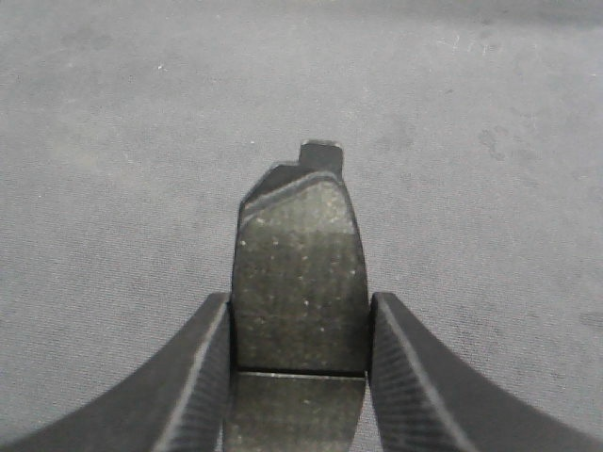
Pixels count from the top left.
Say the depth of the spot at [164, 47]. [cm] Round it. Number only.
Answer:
63
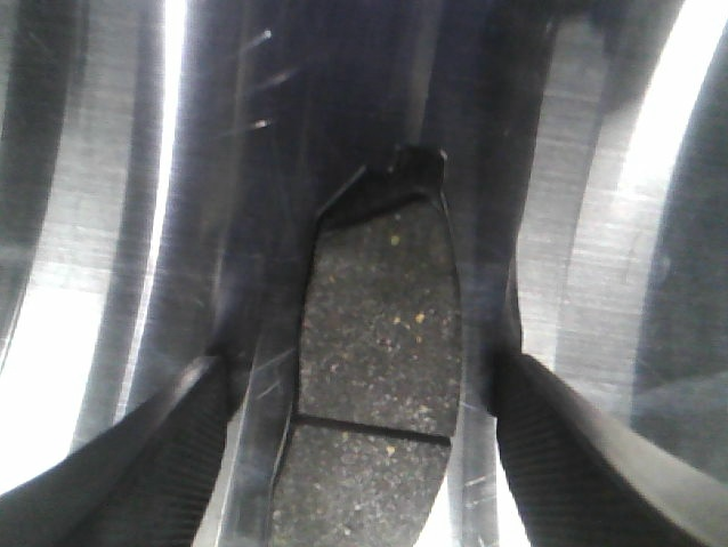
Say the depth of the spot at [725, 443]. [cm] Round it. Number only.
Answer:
14
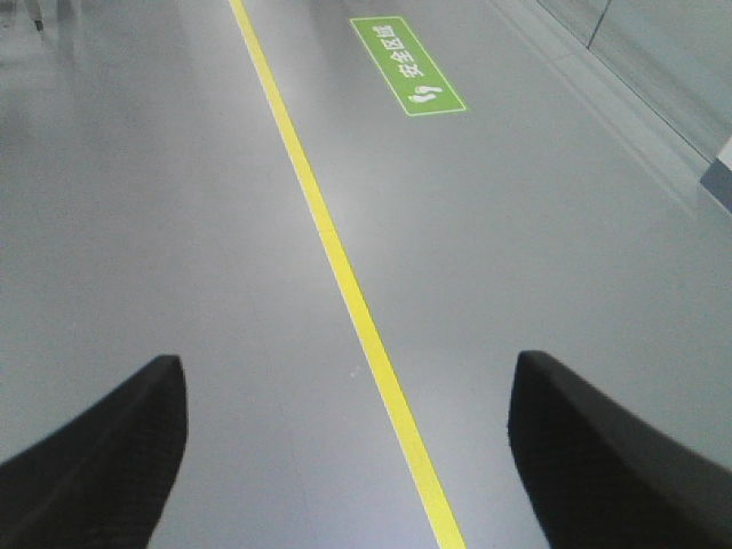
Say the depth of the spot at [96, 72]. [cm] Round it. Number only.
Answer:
205
